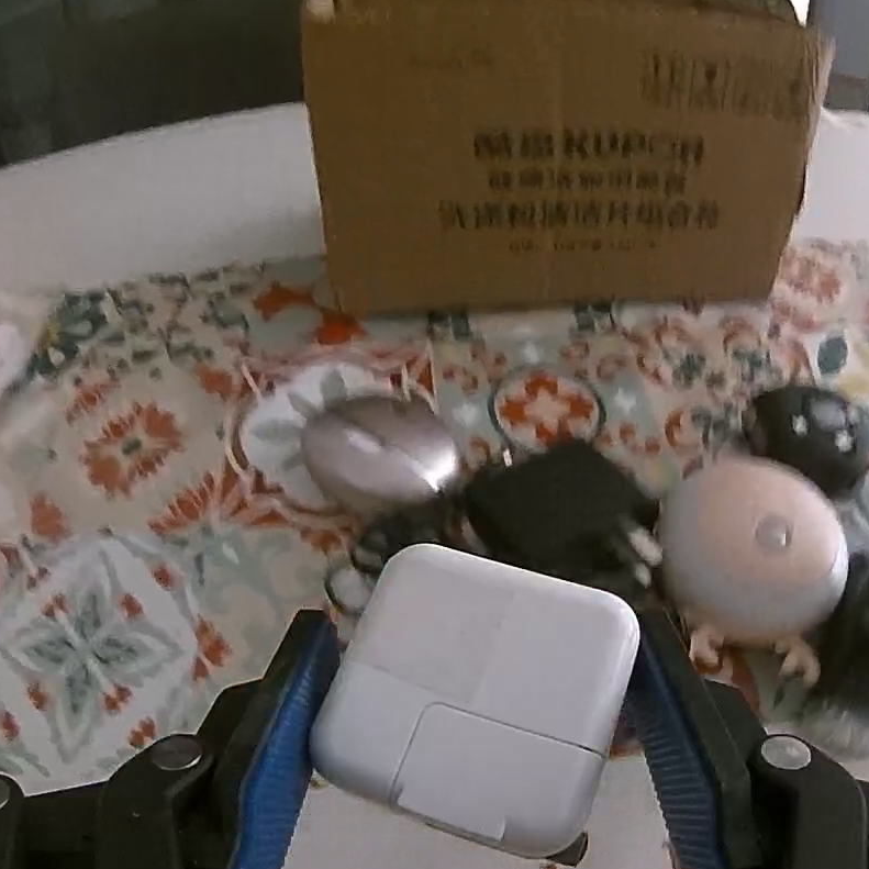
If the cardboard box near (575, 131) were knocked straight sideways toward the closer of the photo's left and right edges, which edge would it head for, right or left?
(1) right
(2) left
1

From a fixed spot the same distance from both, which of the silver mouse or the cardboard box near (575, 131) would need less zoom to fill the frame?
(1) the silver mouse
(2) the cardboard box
2

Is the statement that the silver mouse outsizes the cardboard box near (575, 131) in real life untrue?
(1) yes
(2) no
1

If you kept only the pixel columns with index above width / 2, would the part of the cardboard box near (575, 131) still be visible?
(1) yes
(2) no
1

